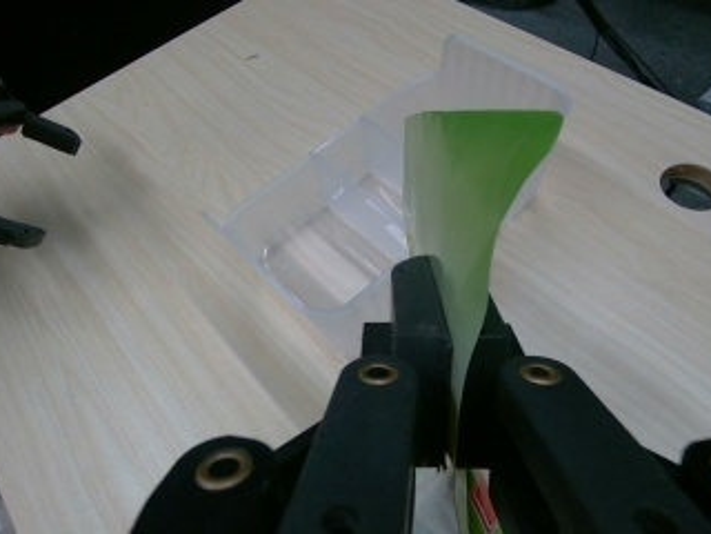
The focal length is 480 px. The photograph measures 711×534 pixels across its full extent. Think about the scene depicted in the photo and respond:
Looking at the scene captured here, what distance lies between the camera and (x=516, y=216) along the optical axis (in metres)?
0.378

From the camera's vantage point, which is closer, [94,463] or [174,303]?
[94,463]

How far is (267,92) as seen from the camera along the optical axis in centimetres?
50.6

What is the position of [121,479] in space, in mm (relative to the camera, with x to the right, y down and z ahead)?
(-150, 137, 319)

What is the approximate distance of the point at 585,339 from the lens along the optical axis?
0.317m

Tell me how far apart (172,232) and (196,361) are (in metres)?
0.128

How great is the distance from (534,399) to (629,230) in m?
0.348

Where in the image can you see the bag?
[472, 212]

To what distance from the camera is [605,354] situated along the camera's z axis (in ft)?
1.013

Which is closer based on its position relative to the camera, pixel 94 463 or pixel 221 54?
pixel 94 463

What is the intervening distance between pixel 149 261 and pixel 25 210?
157 millimetres

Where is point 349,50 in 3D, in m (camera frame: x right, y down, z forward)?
(-0.005, -0.236, 0.527)

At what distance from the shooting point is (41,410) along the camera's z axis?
35.6cm

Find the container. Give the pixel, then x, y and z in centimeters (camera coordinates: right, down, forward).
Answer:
(349, 223), at (-0.4, -3.6, 40.0)

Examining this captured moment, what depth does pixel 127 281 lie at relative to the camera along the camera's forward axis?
40.6cm

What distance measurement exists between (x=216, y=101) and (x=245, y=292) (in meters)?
0.240

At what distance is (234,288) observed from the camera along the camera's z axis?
384mm

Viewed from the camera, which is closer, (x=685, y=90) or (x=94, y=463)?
(x=94, y=463)

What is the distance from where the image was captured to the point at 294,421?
320mm
